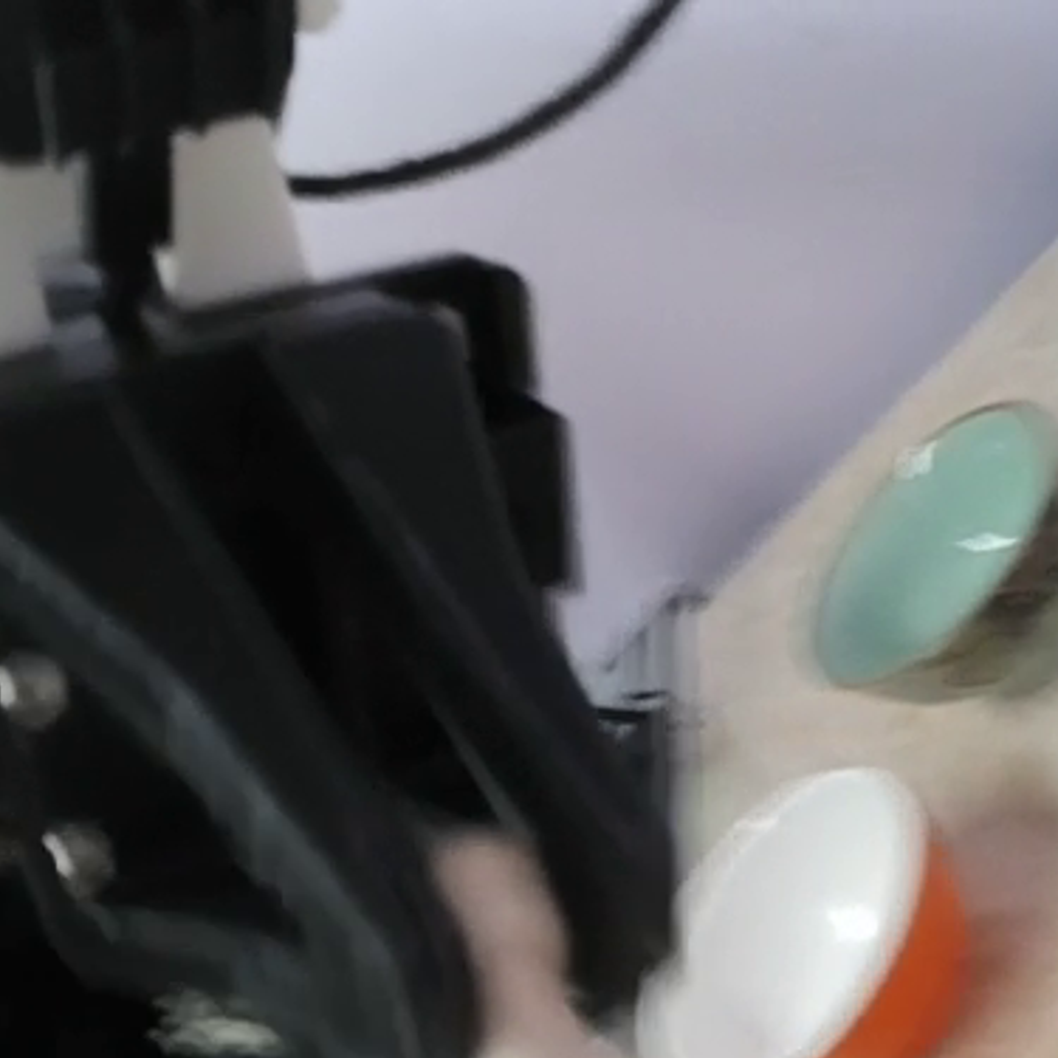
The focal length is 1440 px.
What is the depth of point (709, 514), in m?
0.835
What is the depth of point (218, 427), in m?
0.153
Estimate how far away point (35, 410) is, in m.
0.137
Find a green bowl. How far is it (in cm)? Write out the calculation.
Location: (946, 585)
Endpoints: (885, 690), (1045, 414)
Apparent size = √((1045 - 885)² + (690 - 414)²) = 319 px
Physical size ≈ 11.0 cm
Distance from the camera = focal length · physical size / apparent size = 1440 · 11.0 / 319 = 49.7 cm
